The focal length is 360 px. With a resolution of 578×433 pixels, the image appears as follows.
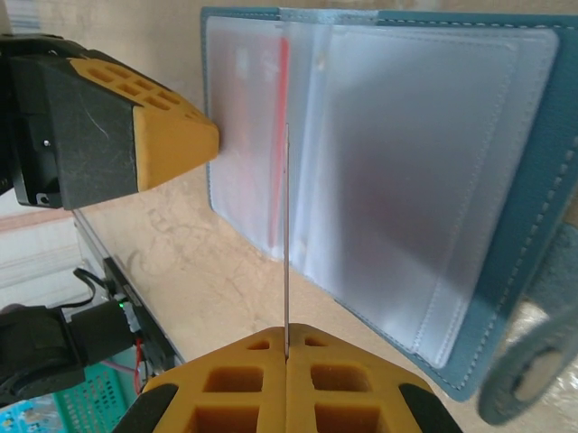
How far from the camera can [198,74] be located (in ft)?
0.621

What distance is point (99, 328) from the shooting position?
0.391 m

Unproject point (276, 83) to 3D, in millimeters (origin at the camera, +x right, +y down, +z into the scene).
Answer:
(-4, -53, 144)

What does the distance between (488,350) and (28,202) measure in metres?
0.181

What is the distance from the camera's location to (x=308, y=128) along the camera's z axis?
0.436 ft

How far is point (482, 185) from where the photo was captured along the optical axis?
0.094m

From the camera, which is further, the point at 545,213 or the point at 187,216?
the point at 187,216

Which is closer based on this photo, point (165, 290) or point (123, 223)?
point (165, 290)

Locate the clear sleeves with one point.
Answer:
(406, 162)

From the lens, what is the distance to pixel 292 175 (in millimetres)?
147

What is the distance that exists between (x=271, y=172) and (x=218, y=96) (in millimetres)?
54

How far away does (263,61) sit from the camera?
0.483 feet

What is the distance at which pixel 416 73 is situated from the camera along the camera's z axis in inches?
3.93

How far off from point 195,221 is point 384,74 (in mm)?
168

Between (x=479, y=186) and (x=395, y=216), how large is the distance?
2.9 centimetres

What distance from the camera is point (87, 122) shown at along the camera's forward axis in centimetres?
13.3

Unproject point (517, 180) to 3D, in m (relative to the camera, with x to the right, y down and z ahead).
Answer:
(0.056, -0.008, 0.086)
